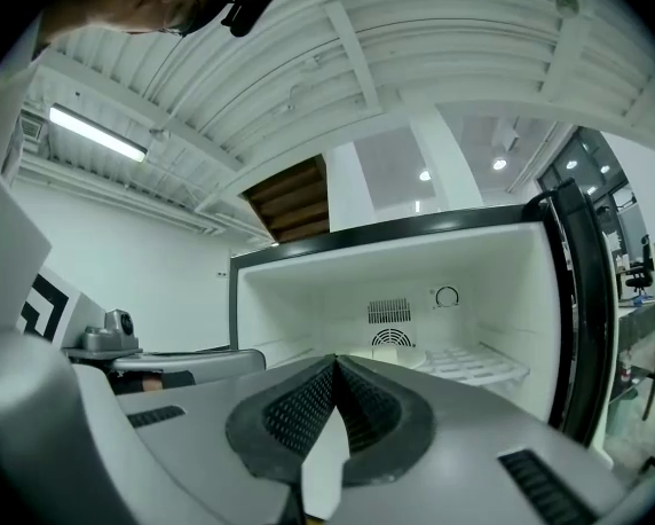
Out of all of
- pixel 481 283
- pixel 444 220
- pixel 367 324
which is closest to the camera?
pixel 444 220

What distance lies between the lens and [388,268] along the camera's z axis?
25.9 cm

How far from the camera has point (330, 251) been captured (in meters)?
0.194

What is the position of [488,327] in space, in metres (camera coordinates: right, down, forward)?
(0.268, 0.105, 0.213)

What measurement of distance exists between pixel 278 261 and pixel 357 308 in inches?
9.15

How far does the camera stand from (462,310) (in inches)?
11.39

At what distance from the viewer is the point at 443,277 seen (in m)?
0.313

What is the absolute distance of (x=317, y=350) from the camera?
394 millimetres

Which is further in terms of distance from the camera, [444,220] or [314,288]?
[314,288]

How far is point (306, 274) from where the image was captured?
10.54 inches

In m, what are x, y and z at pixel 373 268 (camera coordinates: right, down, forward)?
(0.070, 0.009, 0.255)

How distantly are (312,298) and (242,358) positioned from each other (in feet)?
0.984

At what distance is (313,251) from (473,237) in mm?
172

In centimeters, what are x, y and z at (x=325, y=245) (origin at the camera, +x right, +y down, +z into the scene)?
(-0.2, -1.9, 19.5)

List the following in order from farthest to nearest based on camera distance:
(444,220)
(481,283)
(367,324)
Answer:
(367,324) > (481,283) > (444,220)

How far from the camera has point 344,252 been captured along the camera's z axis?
0.188 metres

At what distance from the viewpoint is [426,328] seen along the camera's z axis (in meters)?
0.312

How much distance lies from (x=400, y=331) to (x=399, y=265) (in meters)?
0.176

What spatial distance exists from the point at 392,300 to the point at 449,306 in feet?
0.396

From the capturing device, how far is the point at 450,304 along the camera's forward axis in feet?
0.988

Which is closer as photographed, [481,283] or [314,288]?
[481,283]

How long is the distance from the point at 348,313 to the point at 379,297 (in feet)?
0.263
